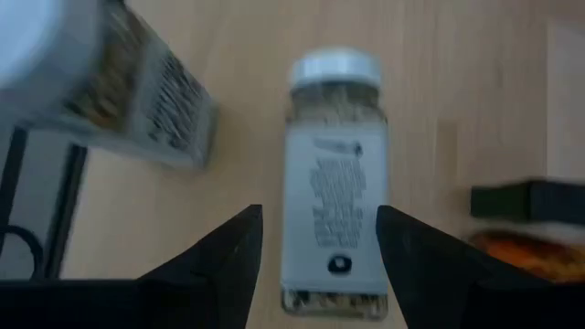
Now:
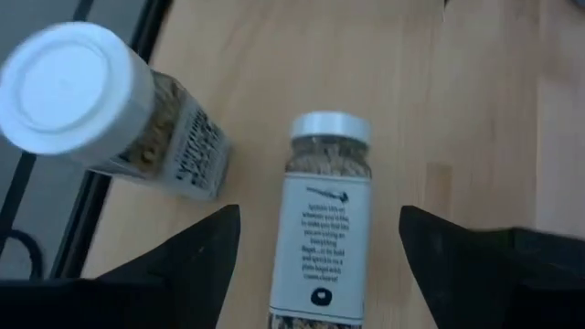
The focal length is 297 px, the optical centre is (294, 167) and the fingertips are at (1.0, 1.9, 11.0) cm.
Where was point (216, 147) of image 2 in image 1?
[196, 105]
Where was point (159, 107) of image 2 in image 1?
[113, 44]
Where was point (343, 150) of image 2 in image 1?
[352, 95]
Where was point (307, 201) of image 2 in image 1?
[315, 158]
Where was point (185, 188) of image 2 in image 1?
[163, 153]
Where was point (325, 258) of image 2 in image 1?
[341, 220]
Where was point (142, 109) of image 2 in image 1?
[75, 39]
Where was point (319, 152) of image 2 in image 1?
[324, 100]
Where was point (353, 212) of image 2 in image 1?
[368, 166]
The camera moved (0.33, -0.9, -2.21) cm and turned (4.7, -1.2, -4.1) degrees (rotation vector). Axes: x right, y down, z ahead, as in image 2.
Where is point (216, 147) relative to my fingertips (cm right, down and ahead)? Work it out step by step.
Match in image 1: (196, 105)
Lens distortion: small
With the camera's turn undone = (196, 105) rotated by (-4.7, 1.2, 4.1) degrees = (208, 124)
Disparity in y = 124 - 147 = -23 px
Pixels from centre = 124 - 167 = -43 px
Depth = (focal length * move down - pixels from centre * move ahead) / disparity = (297 * (-0.9) - (-43) * (-2.21)) / (-23) = (-267.3 - 95.03) / (-23) = -362.33 / (-23) = 15.8 cm
Right of the camera = (x - centre x) * depth / focal length = (216 - 294) * 15.8 / 297 = -4.1 cm
Down from the camera = (y - centre y) * depth / focal length = (147 - 167) * 15.8 / 297 = -1.1 cm
From the fingertips = (right, down, depth) - fingertips = (-4.1, -1.1, 15.8) - (1.0, 1.9, 11.0) = (-5.1, -3.0, 4.8) cm
If I closed now, would that point be between the fingertips? no
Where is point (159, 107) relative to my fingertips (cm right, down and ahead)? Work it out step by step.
Match in image 1: (113, 44)
Lens distortion: small
With the camera's turn undone = (113, 44) rotated by (-4.7, 1.2, 4.1) degrees = (135, 61)
Disparity in y = 61 - 107 = -46 px
Pixels from centre = 61 - 167 = -106 px
Depth = (focal length * move down - pixels from centre * move ahead) / disparity = (297 * (-0.9) - (-106) * (-2.21)) / (-46) = (-267.3 - 234.26) / (-46) = -501.56 / (-46) = 10.9 cm
Right of the camera = (x - centre x) * depth / focal length = (159 - 294) * 10.9 / 297 = -5.0 cm
Down from the camera = (y - centre y) * depth / focal length = (107 - 167) * 10.9 / 297 = -2.2 cm
From the fingertips = (right, down, depth) - fingertips = (-5.0, -2.2, 10.9) - (1.0, 1.9, 11.0) = (-6.0, -4.1, -0.1) cm
If I closed now, would that point be between the fingertips? no
